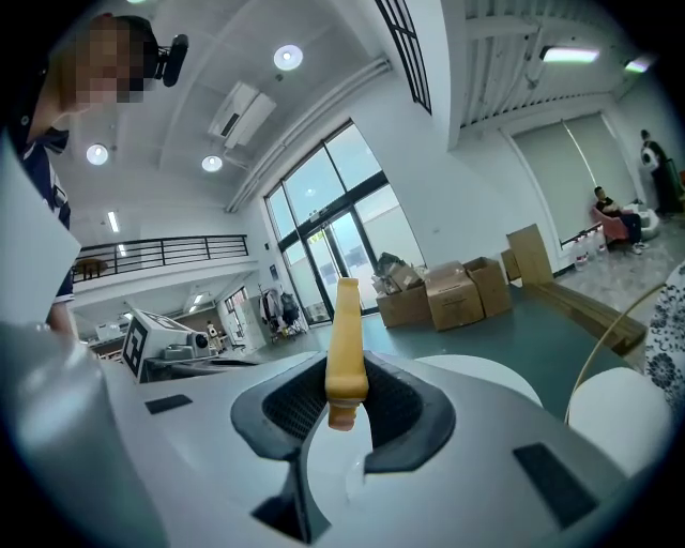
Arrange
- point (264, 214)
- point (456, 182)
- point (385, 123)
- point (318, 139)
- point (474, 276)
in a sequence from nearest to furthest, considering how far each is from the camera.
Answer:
point (474, 276)
point (456, 182)
point (385, 123)
point (318, 139)
point (264, 214)

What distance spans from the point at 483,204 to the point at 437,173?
0.90 metres

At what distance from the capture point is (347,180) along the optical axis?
3270mm

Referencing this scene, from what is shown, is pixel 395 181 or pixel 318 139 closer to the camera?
pixel 395 181

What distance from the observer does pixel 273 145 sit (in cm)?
316.1

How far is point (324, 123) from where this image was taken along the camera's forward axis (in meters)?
2.92

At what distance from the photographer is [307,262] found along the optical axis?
4.15 meters

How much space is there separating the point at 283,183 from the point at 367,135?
2.65 meters

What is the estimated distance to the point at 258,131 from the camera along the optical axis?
3.14m

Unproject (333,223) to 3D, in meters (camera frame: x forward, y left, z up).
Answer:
(3.665, 0.252, 1.142)

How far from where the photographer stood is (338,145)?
3.21 meters

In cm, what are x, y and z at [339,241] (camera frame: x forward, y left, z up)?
(365.8, 10.1, 70.7)

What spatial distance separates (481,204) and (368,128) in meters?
2.55

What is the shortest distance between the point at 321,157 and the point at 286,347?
4.60 meters

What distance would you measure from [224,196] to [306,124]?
3543 mm

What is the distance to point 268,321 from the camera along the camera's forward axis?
390.8 cm

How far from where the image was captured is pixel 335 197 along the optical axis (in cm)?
347.0

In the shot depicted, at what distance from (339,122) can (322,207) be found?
208.5 cm

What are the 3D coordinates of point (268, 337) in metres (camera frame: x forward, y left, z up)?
(4.401, 2.290, -1.976)

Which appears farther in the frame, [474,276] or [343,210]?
[343,210]

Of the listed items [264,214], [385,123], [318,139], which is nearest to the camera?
[385,123]

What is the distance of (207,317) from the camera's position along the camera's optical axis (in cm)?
605.1

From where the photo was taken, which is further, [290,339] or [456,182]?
[290,339]
